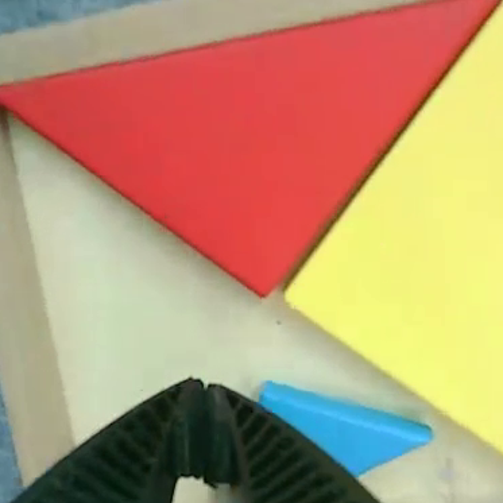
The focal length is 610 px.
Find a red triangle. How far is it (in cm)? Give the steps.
Location: (243, 140)
Edge pixels: (244, 38), (290, 271)
Size in pixels = √((290 − 244)² + (271 − 38)²) = 237 px
Physical size ≈ 4.4 cm
Distance = focal length × physical size ÷ size in pixels = 610 × 4.4 ÷ 237 = 11.3 cm
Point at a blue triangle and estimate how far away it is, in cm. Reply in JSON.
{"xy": [362, 437], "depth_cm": 12.2}
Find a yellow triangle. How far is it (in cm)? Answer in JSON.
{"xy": [428, 277], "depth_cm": 11.3}
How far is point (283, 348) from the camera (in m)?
0.13
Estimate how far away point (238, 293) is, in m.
0.13
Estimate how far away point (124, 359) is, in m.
0.13
